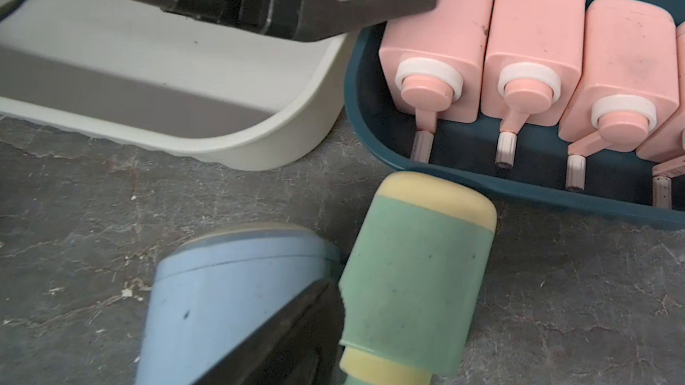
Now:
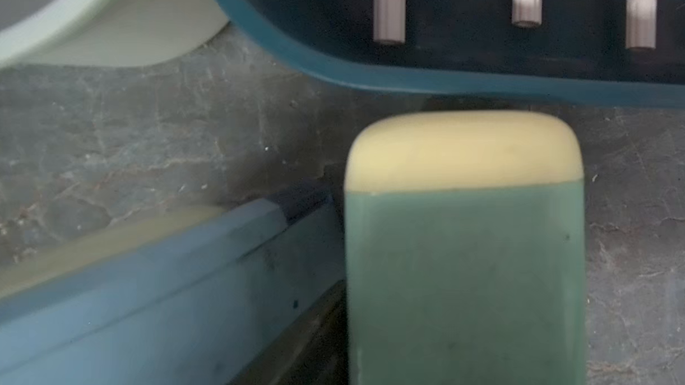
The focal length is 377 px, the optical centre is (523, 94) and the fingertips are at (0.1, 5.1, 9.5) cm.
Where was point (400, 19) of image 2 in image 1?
[427, 152]
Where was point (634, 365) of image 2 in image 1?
out of view
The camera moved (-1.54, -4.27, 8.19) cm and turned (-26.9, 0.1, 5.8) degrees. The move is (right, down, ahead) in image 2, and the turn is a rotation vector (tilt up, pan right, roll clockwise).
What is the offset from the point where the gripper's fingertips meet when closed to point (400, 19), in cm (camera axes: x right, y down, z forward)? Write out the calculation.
Match in image 1: (427, 152)
Lens distortion: small, but non-square pixels can throw off triangulation
Depth ≈ 13.9 cm
Right of the camera ≈ -4.5 cm
Down from the camera ≈ -2.6 cm
Offset = (right, down, depth) - fingertips = (-4.5, -2.6, 13.9) - (0.1, 5.1, 9.5) = (-4.6, -7.7, 4.4) cm
Between the fingers? no
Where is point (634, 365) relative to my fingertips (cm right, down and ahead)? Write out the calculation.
Match in image 1: out of view, so can't triangulate
Depth ≈ 16.1 cm
Right of the camera ≈ 4.8 cm
Down from the camera ≈ 10.8 cm
Offset = (right, down, depth) - fingertips = (4.8, 10.8, 16.1) - (0.1, 5.1, 9.5) = (4.7, 5.7, 6.6) cm
Between the fingers? no
